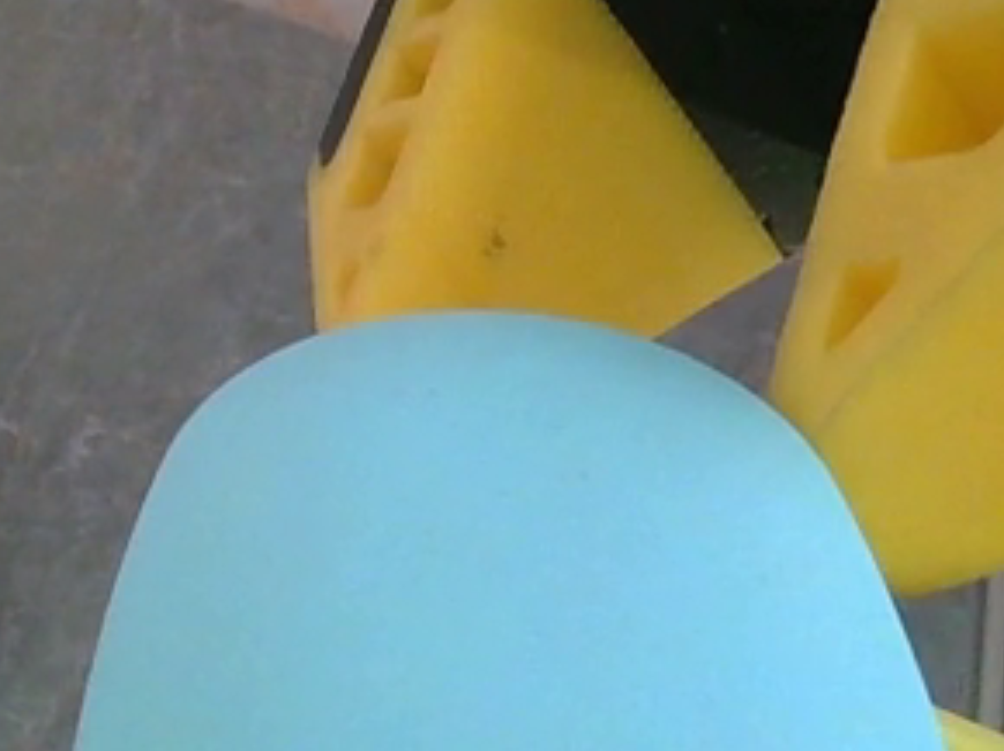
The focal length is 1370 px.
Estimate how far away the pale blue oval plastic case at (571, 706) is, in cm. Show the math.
Physical span ~ 4.0 cm
Edges: (88, 706), (926, 706)
Span in the image = 926 - 88 = 838 px
Distance from the camera = focal length * physical span / span in the image = 1370 * 4.0 / 838 = 6.5 cm
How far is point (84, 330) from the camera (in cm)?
56.1
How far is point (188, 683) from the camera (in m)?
0.06
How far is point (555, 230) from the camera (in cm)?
15.2
